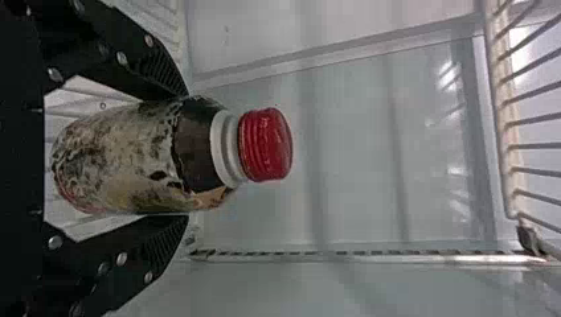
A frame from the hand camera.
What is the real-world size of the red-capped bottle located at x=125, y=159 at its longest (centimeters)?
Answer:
Probably 13.6 cm.
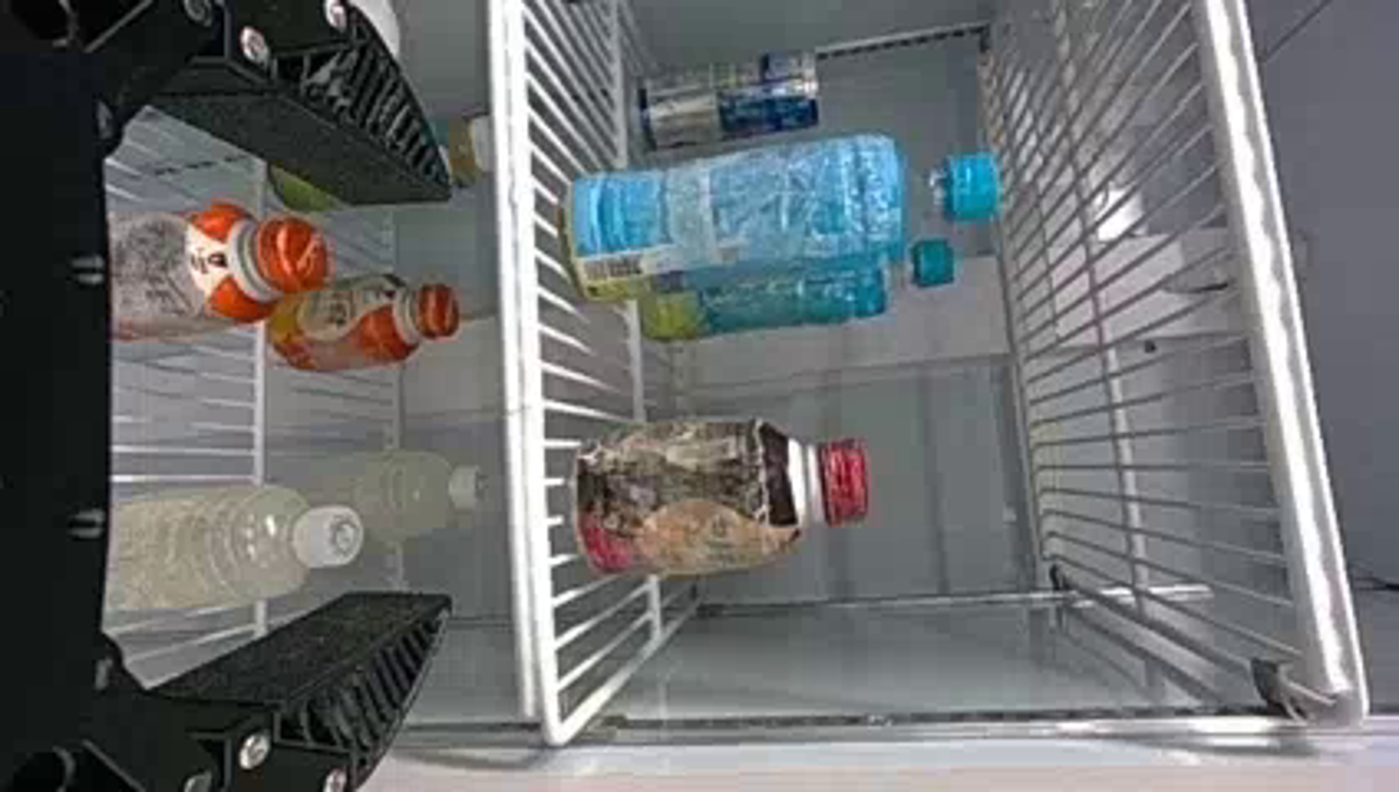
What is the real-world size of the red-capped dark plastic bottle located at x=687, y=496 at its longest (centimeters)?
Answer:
Probably 12.6 cm.
